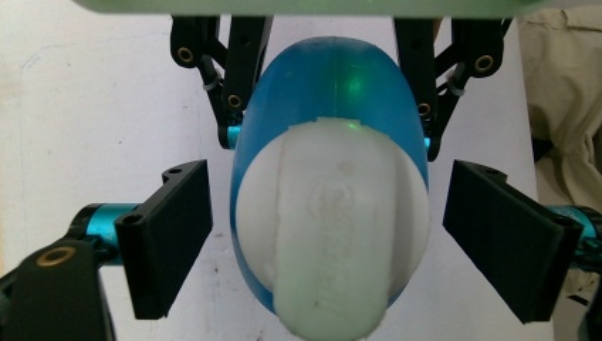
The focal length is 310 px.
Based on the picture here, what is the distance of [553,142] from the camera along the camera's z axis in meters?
0.428

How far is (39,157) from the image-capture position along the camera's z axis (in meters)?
0.296

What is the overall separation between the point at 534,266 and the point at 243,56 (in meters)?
0.111

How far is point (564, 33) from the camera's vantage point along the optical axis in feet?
1.256

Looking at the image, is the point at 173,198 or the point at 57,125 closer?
the point at 173,198

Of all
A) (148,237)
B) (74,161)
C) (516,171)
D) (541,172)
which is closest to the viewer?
(148,237)

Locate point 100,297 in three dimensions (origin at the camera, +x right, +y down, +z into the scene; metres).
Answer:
(-0.033, 0.021, 0.050)

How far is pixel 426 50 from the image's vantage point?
0.117 m

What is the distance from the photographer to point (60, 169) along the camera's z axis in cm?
29.4

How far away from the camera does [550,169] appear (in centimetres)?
42.4

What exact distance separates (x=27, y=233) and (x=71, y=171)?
7.3 cm

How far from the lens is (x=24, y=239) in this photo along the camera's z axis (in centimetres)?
29.3

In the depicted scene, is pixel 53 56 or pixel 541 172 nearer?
pixel 53 56

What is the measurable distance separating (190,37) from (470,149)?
252 mm

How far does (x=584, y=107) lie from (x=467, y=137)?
23.2 centimetres

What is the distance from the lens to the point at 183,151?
0.944ft

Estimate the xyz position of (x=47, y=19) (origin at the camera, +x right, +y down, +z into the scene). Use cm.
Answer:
(-25.0, -14.9, 30.3)

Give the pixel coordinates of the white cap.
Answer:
[334,235]
